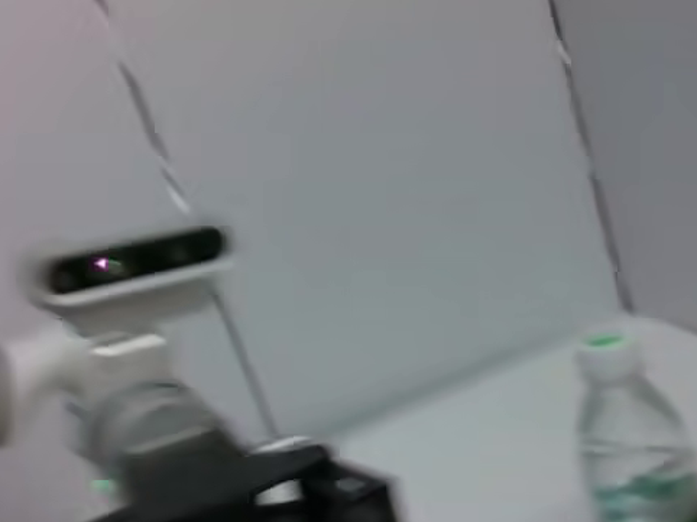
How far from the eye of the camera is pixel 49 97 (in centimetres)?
76.8

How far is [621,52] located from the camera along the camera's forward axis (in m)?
0.787

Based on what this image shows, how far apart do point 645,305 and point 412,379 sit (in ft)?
0.842

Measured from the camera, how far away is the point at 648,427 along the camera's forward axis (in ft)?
1.423

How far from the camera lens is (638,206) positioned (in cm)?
84.9

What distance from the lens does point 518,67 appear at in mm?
867

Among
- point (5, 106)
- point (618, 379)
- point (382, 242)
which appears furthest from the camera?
point (382, 242)

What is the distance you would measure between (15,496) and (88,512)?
0.066 metres

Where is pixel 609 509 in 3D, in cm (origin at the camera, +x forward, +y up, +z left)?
(44.6, -12.9, -13.5)

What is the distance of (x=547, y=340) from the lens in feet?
3.058

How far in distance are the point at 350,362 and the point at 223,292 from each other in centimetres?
14.8

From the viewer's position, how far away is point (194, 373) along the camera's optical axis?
2.810 feet

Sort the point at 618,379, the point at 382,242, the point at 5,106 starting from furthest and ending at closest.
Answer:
the point at 382,242 → the point at 5,106 → the point at 618,379

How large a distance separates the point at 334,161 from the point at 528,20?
0.235 metres

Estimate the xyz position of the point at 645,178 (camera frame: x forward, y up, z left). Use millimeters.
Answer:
(821, 78, -281)

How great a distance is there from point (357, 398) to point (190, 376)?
17.0 centimetres

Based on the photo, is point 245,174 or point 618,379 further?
point 245,174

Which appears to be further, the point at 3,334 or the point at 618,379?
the point at 3,334

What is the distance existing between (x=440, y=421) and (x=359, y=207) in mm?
222

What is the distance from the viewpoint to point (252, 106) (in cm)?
81.4

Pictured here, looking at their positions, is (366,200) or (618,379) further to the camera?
(366,200)

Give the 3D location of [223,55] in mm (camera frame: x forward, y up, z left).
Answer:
(801, 183, 111)

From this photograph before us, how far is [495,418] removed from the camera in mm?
798
